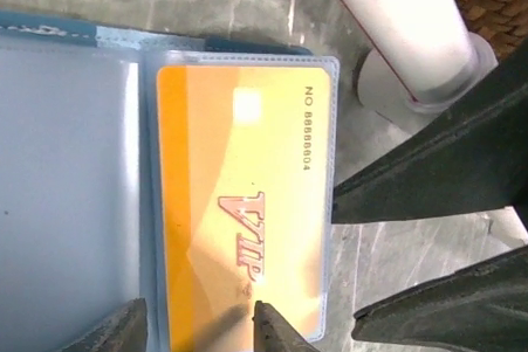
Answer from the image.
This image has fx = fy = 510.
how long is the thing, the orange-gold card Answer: 8.7 cm
